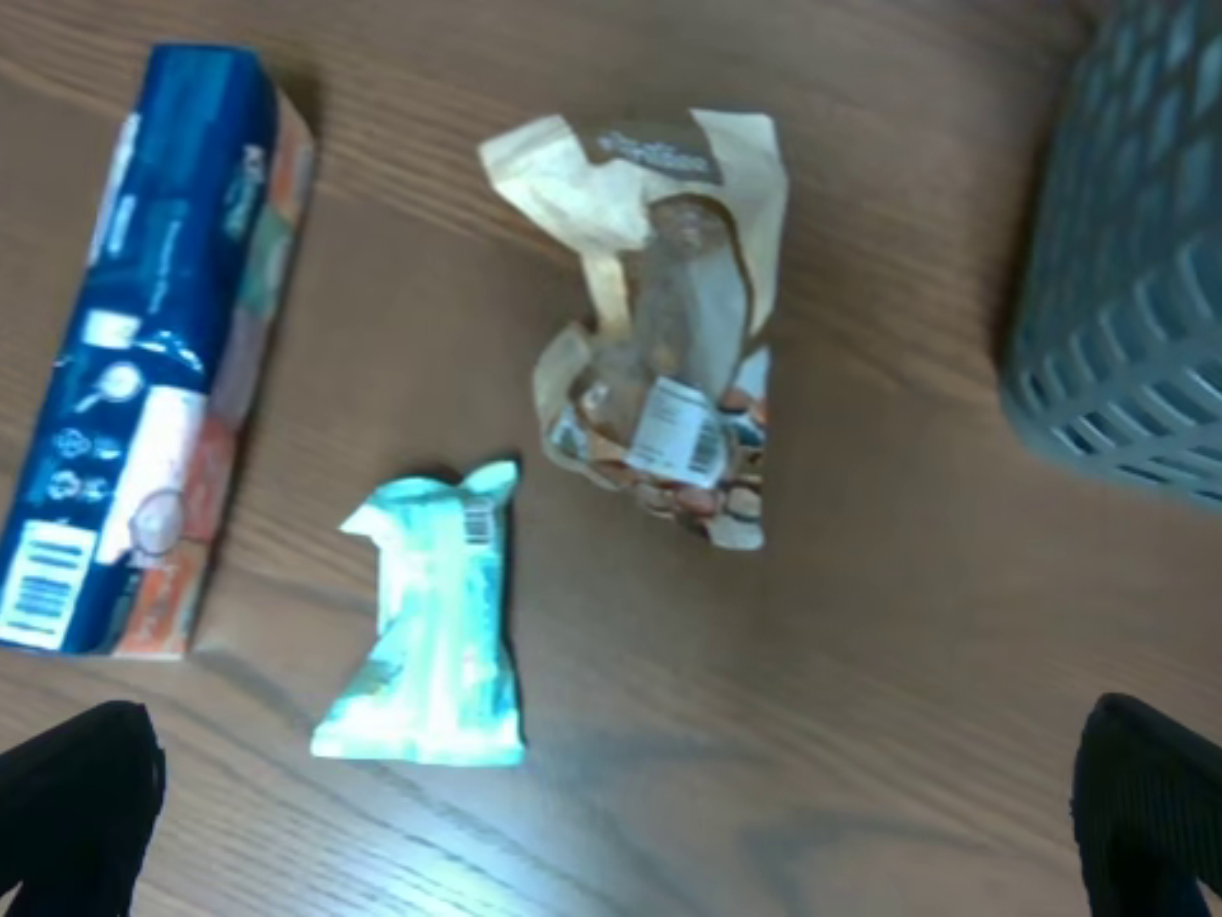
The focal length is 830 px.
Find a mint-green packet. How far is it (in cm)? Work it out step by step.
Location: (431, 640)
Opposite edges: (418, 475), (418, 762)
Apparent size = 762 - 475 = 287 px
Physical size ≈ 12.1 cm
Distance = focal length * physical size / apparent size = 830 * 12.1 / 287 = 35.0 cm
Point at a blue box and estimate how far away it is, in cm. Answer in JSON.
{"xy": [141, 383], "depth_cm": 33.2}
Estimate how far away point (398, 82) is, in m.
0.438
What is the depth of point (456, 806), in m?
0.359
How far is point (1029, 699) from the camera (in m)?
0.361
